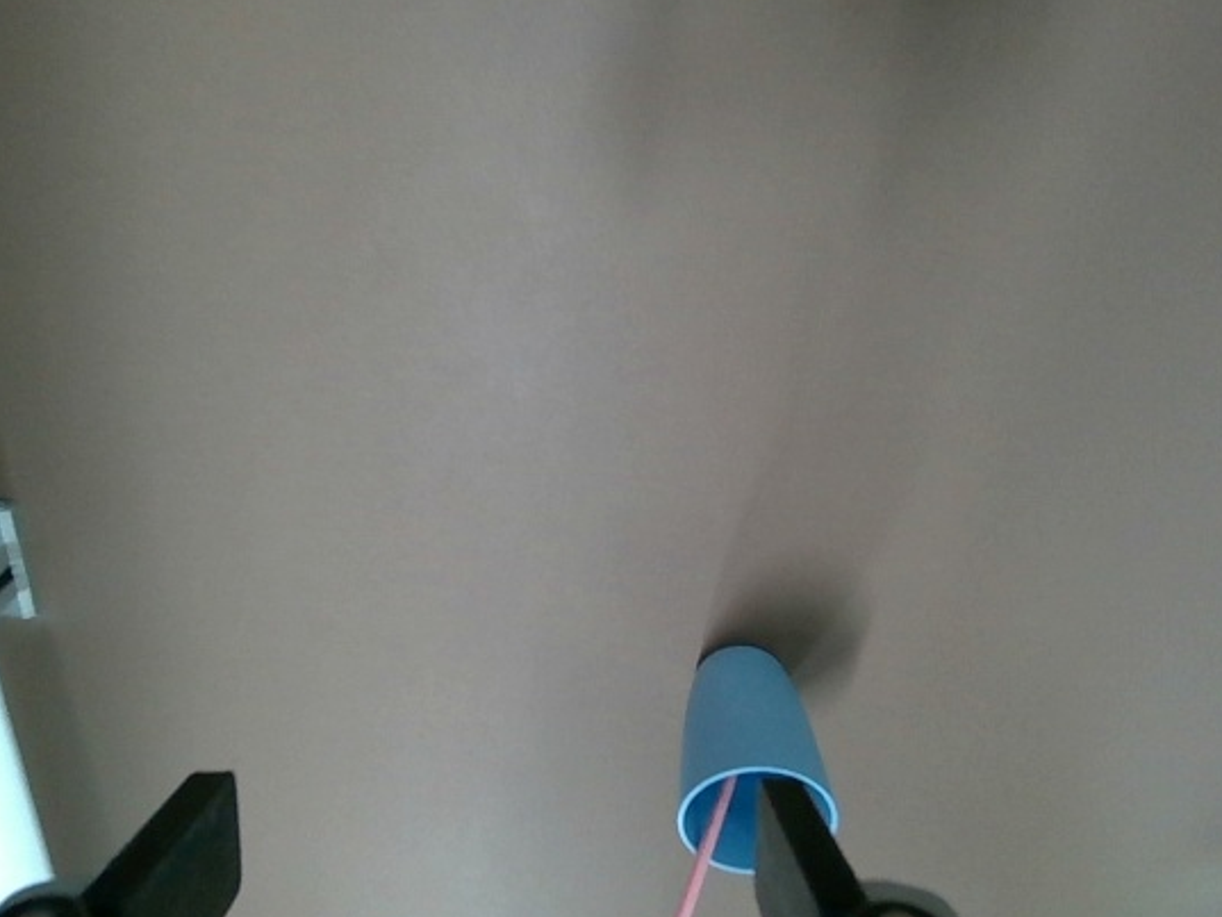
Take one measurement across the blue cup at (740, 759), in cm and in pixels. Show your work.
Real size: about 6.9 cm
Endpoints: (680, 779), (813, 736)
Apparent size = sqrt((813 - 680)^2 + (779 - 736)^2) = 140 px
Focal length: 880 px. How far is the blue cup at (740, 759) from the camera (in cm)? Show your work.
Distance = focal length * real size / apparent size = 880 * 6.9 / 140 = 43.4 cm
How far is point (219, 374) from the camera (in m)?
0.445
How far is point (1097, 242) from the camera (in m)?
0.380
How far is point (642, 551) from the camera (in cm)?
47.8
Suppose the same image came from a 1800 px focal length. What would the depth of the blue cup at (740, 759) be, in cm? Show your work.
Distance = focal length * real size / apparent size = 1800 * 6.9 / 140 = 88.7 cm
